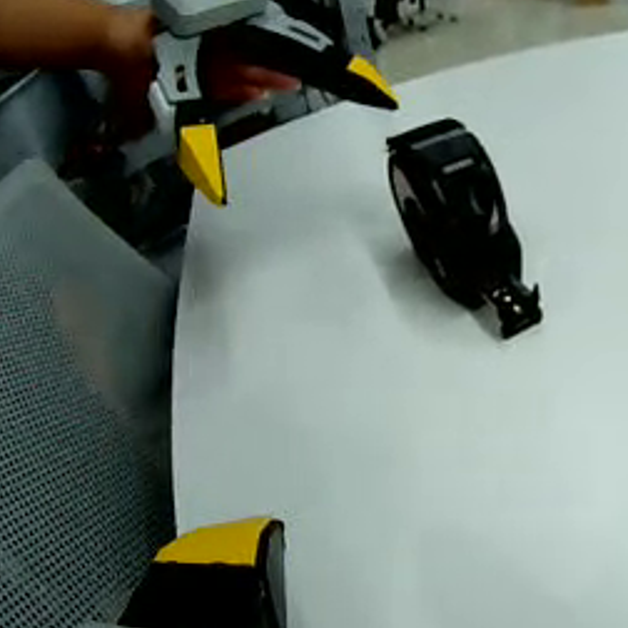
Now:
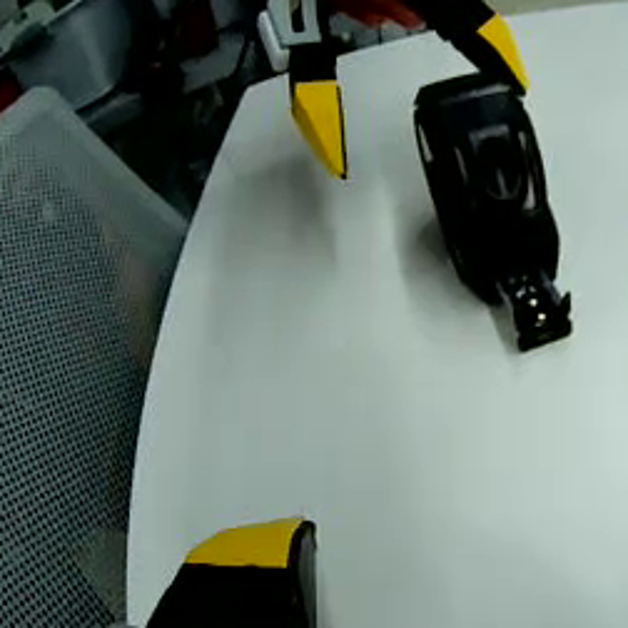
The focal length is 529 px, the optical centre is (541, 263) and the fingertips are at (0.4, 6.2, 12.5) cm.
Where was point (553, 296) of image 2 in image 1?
[522, 291]
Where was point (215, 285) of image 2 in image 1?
[219, 322]
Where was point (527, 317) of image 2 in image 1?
[505, 309]
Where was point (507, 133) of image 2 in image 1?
[472, 164]
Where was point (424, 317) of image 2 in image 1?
[413, 323]
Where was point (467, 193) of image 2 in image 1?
[447, 213]
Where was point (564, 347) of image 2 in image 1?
[538, 333]
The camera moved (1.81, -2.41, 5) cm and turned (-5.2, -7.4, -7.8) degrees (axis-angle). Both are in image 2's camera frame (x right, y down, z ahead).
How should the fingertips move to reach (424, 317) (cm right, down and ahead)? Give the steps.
Same point in image 1: (413, 323)
Lens distortion: small
With the camera's turn undone = (413, 323) rotated by (5.2, 7.4, 7.8) degrees = (480, 261)
Parallax in x = 480 - 424 = 56 px
Pixels from centre = 480 - 541 = -61 px
Depth = (focal length * move right - pixels from centre * move ahead) / parallax = (529 * 1.81 - (-61) * 5) / 56 = (957.49 - (-305)) / 56 = 1262.49 / 56 = 22.5 cm
Right of the camera ~ -5.1 cm
Down from the camera ~ 2.4 cm
From the fingertips = (right, down, depth) - fingertips = (-5.1, 2.4, 22.5) - (0.4, 6.2, 12.5) = (-5.5, -3.8, 10.0) cm
Between the fingers? no
